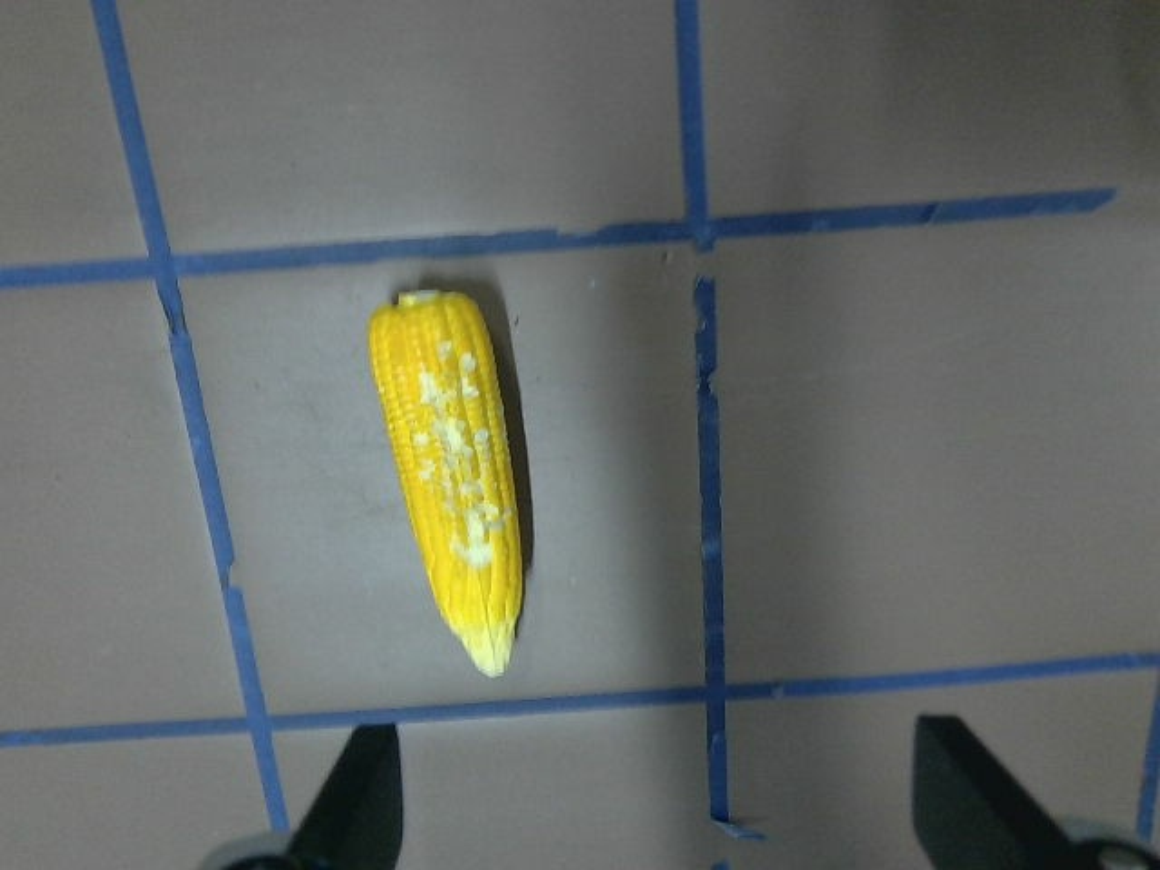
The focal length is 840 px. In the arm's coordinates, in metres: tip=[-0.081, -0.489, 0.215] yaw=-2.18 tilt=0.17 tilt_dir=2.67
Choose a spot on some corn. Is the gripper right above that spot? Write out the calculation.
Corn: at (432, 361)
Going straight down, the gripper lands at: (601, 417)
Error right in the image ≈ -0.070 m
Error up in the image ≈ 0.038 m
Image right, in the arm's axes = (cos(yaw), sin(yaw)) = (cos(-2.18), sin(-2.18)) = (-0.572, -0.820)
Image up, in the arm's axes = (-sin(yaw), cos(yaw)) = (0.820, -0.572)
Move = error right × image right + error up × image up = -0.070 × (-0.572, -0.820) + 0.038 × (0.820, -0.572) = (0.071, 0.036) m
Goal = tip + move = (-0.081, -0.489) + (0.071, 0.036) = (-0.010, -0.453) m
Distance to move = √(0.071² + 0.036²) = 0.080 m
Lined up (within 0.02 m)? 0.080 ≥ 0.02, so no
